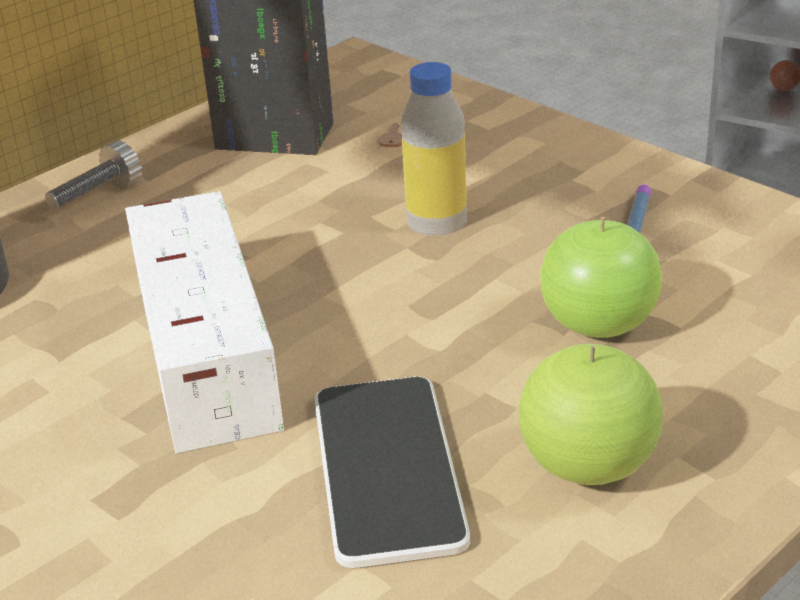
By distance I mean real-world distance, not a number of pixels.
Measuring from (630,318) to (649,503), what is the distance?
0.146 metres

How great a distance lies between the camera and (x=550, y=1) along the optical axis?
10.231 feet

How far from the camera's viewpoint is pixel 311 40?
1.110 meters

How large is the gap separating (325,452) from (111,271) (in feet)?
0.931

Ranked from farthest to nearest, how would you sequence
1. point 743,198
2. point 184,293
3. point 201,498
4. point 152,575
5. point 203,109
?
point 203,109 > point 743,198 > point 184,293 > point 201,498 > point 152,575

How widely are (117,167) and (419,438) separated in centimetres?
41.6

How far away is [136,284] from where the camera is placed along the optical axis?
1000mm

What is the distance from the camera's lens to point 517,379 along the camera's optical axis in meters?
0.883

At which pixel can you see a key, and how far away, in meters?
(391, 137), 1.166 meters

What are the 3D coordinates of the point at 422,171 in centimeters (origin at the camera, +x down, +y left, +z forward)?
(-9.5, -1.7, 100.6)

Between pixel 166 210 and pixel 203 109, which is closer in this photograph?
pixel 166 210

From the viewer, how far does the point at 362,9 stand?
3138mm

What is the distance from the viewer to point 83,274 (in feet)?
3.331

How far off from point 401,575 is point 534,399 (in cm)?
12.3

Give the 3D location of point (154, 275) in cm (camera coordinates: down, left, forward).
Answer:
(-1.6, 16.0, 88.7)

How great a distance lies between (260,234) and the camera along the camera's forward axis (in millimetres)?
1050

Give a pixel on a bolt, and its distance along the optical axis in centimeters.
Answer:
[110, 170], 110.2 centimeters

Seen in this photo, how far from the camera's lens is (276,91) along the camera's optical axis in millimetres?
1124

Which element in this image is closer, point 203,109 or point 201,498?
point 201,498
